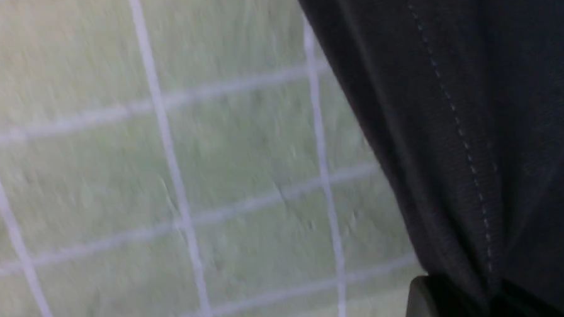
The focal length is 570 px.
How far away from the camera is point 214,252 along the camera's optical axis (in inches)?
8.04

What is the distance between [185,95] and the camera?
0.18 metres

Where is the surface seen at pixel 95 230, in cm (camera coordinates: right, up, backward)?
(-6.2, -2.4, -18.6)

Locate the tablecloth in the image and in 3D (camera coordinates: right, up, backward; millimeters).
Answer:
(85,184), at (-63, -8, -180)

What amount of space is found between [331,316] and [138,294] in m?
0.08

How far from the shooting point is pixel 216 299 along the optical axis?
212 mm

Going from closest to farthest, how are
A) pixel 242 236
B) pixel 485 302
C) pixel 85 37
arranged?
pixel 485 302 < pixel 85 37 < pixel 242 236

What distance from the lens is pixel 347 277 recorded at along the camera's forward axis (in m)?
0.23

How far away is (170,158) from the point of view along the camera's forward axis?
0.611 feet

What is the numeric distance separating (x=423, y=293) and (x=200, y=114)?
0.328 ft

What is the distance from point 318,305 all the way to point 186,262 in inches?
2.34

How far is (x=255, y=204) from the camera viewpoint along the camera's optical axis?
20.3 centimetres

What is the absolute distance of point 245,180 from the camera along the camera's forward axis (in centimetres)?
19.8

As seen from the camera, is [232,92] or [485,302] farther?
[232,92]

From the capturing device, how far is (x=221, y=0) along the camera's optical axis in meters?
0.17

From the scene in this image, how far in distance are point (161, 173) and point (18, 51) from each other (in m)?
0.06

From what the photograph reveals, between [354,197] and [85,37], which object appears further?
[354,197]

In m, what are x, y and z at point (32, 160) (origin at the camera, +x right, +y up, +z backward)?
(-0.077, -0.001, -0.171)
